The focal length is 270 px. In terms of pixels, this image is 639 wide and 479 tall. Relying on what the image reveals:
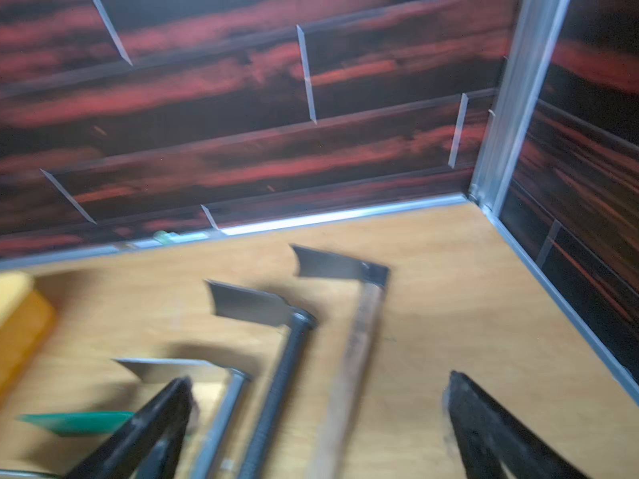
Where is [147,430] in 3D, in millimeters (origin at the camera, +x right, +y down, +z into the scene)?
(-49, 51, 76)

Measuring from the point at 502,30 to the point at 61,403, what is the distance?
681 mm

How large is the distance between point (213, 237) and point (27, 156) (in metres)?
0.301

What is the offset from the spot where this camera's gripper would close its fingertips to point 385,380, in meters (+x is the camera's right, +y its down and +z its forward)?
(0.069, 0.083, 0.179)

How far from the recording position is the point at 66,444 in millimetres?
269

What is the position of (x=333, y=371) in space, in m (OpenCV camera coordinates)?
(0.015, 0.132, 0.288)

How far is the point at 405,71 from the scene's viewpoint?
0.369 metres

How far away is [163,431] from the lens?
8.2 centimetres

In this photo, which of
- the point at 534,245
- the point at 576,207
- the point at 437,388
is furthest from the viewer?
the point at 534,245

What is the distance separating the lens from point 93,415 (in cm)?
25.0

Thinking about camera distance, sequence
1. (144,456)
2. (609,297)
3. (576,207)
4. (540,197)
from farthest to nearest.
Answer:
(540,197)
(576,207)
(609,297)
(144,456)

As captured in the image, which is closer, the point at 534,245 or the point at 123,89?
the point at 123,89

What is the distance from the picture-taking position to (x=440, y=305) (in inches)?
12.92

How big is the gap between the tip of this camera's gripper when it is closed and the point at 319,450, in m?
0.174

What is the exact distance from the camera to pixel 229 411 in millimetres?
248

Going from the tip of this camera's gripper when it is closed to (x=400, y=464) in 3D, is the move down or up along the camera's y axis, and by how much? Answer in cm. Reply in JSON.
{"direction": "down", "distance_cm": 12.5}

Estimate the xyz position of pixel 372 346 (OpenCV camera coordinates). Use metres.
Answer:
(0.059, 0.111, 0.302)

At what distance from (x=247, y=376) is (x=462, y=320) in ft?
0.794

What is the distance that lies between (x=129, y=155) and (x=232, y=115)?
0.183 meters

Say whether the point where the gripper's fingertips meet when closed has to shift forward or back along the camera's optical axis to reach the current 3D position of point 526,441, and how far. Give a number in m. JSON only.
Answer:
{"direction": "back", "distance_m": 0.031}

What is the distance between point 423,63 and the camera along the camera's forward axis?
0.364 metres

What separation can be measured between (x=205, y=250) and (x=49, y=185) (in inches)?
11.24

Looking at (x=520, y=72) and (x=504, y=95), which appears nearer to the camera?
(x=520, y=72)

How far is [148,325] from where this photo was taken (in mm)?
363

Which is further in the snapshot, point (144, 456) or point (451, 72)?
point (451, 72)

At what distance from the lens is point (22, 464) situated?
26.1cm

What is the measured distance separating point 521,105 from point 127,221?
0.679 meters
